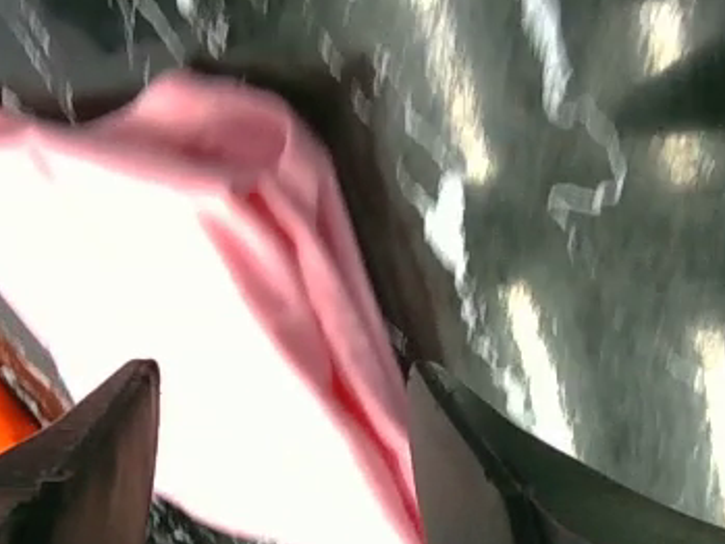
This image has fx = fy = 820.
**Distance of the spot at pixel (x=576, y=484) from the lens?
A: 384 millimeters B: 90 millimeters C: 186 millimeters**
B

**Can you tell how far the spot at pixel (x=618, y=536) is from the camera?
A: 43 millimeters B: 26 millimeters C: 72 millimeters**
C

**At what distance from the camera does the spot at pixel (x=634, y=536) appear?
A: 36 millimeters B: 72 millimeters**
B

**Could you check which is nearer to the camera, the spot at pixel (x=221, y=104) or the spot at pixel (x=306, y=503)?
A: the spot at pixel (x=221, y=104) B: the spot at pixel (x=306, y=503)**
A

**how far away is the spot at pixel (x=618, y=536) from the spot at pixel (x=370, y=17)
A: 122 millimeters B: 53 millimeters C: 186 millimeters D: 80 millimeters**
A

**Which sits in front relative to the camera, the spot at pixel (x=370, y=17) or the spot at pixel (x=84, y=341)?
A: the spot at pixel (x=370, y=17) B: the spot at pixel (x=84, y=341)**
A

